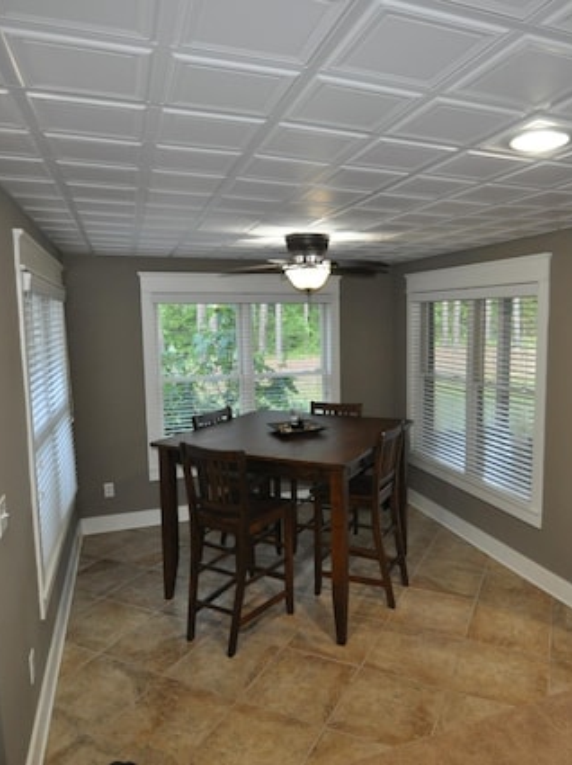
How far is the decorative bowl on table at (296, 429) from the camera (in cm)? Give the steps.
Edge pixels: (270, 430), (324, 427)
Actual size ~ 37.9 cm
Apparent size = sqrt((324 - 270)**2 + (430 - 427)**2) = 54 px
Focal length ~ 520 px
Distance from the camera = focal length * actual size / apparent size = 520 * 37.9 / 54 = 365.0 cm
